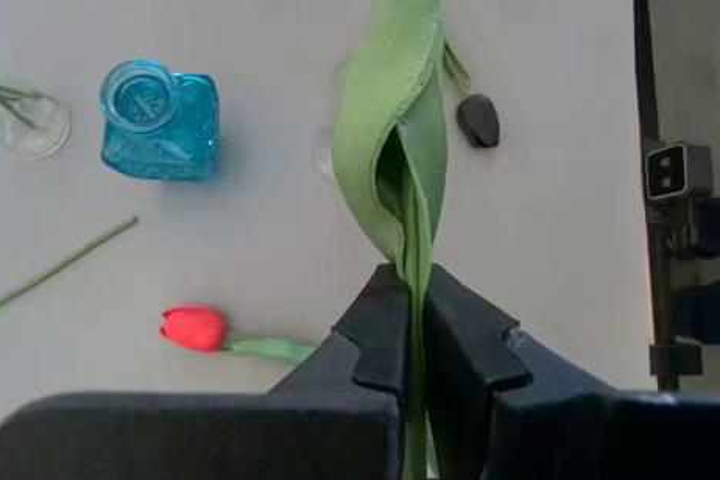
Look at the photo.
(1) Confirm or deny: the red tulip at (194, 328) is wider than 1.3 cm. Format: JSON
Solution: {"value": true}
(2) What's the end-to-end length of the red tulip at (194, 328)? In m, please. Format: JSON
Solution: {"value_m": 0.045}
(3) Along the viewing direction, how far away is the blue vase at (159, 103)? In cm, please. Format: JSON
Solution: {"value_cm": 29.8}
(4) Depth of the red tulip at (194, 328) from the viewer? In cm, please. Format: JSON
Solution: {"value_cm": 36.3}
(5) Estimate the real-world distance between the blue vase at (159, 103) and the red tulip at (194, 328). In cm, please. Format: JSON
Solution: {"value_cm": 16.2}
